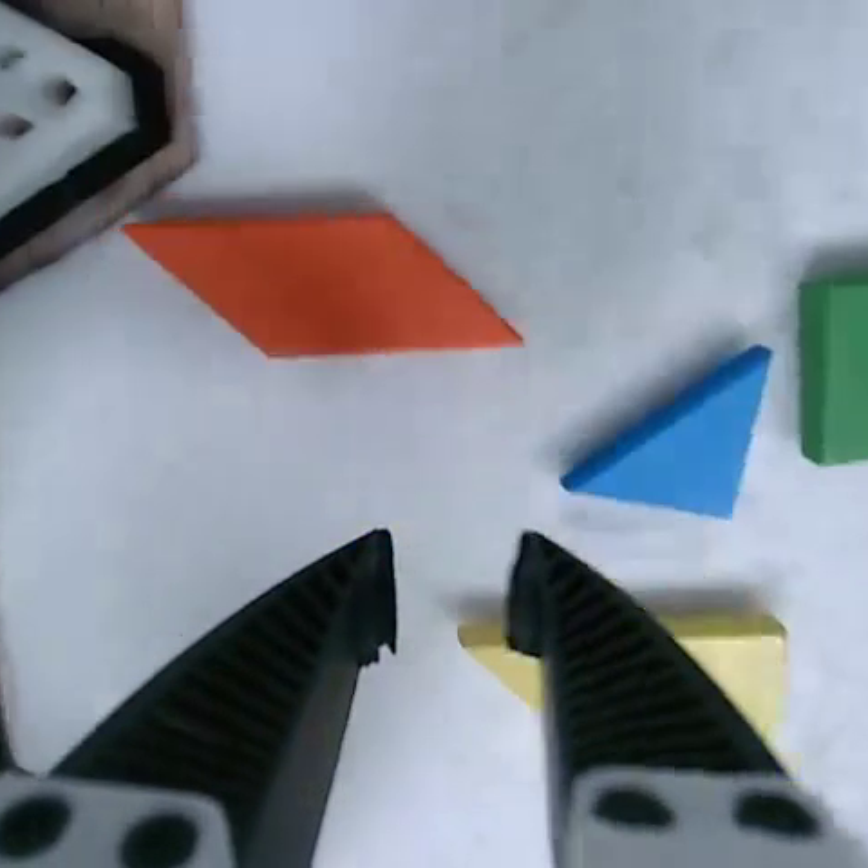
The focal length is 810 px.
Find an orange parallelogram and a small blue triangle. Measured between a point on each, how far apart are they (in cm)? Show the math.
Orange parallelogram: pixel (308, 284), depth ≈ 15.2 cm
Small blue triangle: pixel (680, 460), depth ≈ 16.4 cm
Gap in the image plane ≈ 8.0 cm
Depth gap = 16.4 - 15.2 = 1.2 cm
Distance = √(gap in the image plane² + depth gap²) = √(8.0² + 1.2²) = 8.1 cm
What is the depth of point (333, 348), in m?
0.157
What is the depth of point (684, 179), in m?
0.155
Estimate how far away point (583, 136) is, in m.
0.152
